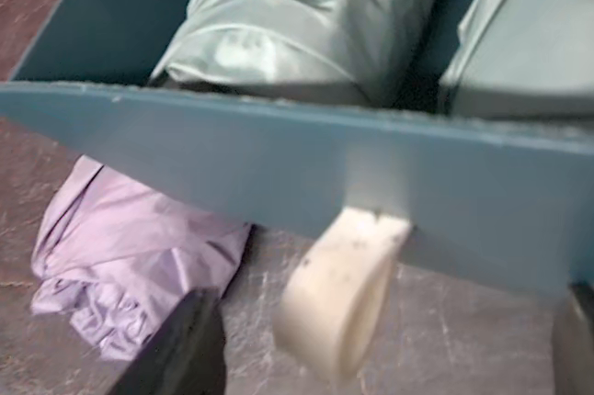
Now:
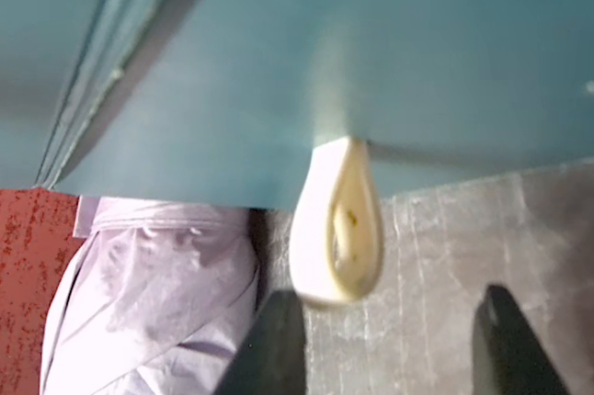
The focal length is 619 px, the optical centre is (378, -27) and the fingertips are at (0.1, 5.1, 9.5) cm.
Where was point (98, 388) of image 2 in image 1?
[134, 253]
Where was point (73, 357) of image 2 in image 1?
[112, 222]
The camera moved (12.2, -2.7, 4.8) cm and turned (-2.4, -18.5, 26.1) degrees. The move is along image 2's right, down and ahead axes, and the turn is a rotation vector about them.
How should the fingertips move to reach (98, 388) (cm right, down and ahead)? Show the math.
In image 1: (134, 253)
Lens distortion: small
Corrected for the turn = (134, 253) rotated by (2.4, 18.5, -26.1) degrees = (472, 244)
Shift in x = 472 - 98 = 374 px
Pixels from centre = 472 - 378 = 94 px
Depth = (focal length * move right - pixels from centre * move ahead) / shift = (619 * 12.2 - 94 * 4.8) / 374 = (7551.8 - 451.2) / 374 = 7100.6 / 374 = 19.0 cm
Right of the camera: about -8.6 cm
Down from the camera: about 11.9 cm
From the fingertips = (right, down, depth) - fingertips = (-8.6, 11.9, 19.0) - (0.1, 5.1, 9.5) = (-8.7, 6.8, 9.5) cm
Between the fingers? no
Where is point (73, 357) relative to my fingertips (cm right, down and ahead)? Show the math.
In image 1: (112, 222)
Lens distortion: small
Corrected for the turn = (112, 222) rotated by (2.4, 18.5, -26.1) degrees = (441, 223)
Shift in x = 441 - 73 = 368 px
Pixels from centre = 441 - 378 = 63 px
Depth = (focal length * move right - pixels from centre * move ahead) / shift = (619 * 12.2 - 63 * 4.8) / 368 = (7551.8 - 302.4) / 368 = 7249.4 / 368 = 19.7 cm
Right of the camera: about -9.8 cm
Down from the camera: about 11.5 cm
From the fingertips = (right, down, depth) - fingertips = (-9.8, 11.5, 19.7) - (0.1, 5.1, 9.5) = (-9.9, 6.4, 10.2) cm
Between the fingers? no
